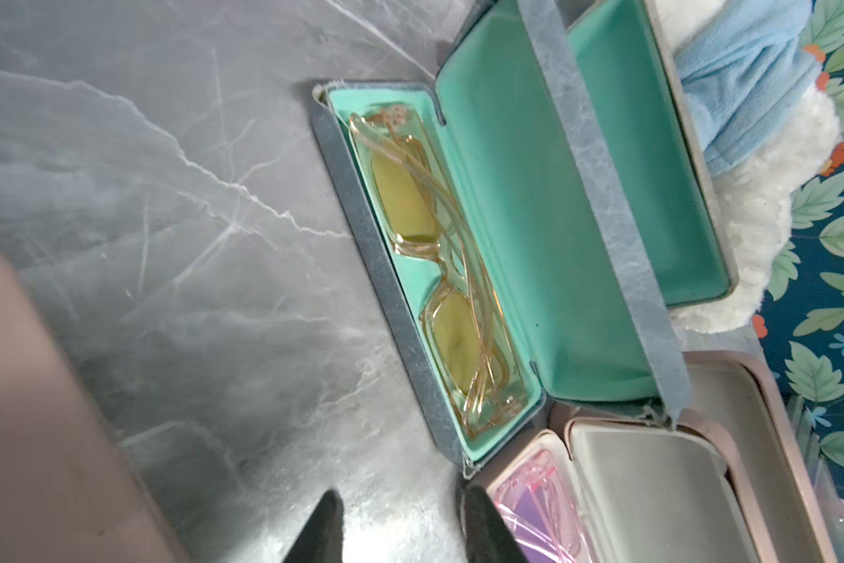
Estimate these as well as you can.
How far across, left or right, is the teal case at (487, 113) from the jaws?
right: 3.3 cm
What distance is the teal case from the camera at?
16.8 cm
up or down, tool frame, gripper line to the teal case, how far
up: 8.3 cm
